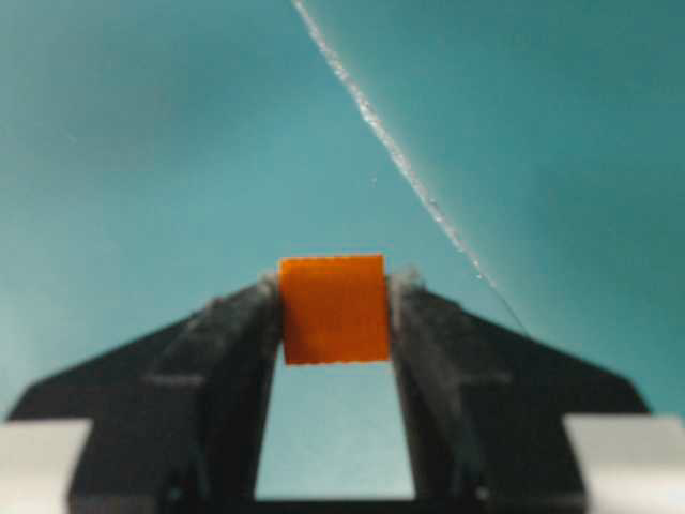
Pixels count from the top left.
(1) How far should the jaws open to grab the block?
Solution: 23 mm
